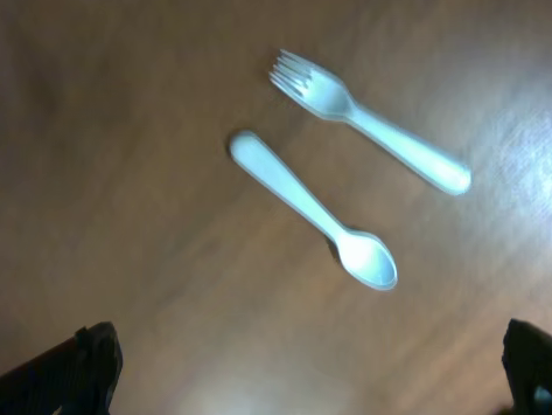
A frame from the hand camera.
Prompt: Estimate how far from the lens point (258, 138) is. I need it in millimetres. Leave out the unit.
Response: 269

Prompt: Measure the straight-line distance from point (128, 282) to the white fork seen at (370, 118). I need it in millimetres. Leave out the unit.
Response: 227

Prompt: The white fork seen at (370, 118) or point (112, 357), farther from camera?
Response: white fork seen at (370, 118)

